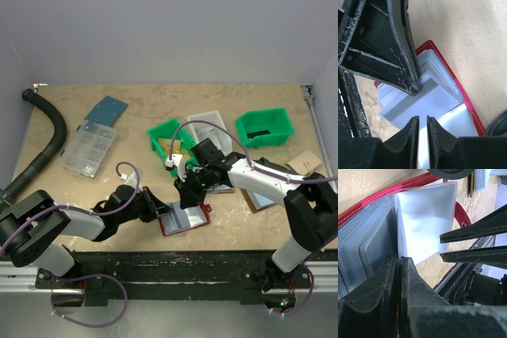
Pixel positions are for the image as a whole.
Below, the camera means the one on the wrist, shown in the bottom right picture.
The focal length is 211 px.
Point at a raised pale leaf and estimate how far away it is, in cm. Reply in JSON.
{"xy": [423, 217], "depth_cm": 19.5}
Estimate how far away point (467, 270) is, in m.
0.459
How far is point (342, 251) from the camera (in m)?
0.126
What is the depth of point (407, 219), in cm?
18.5
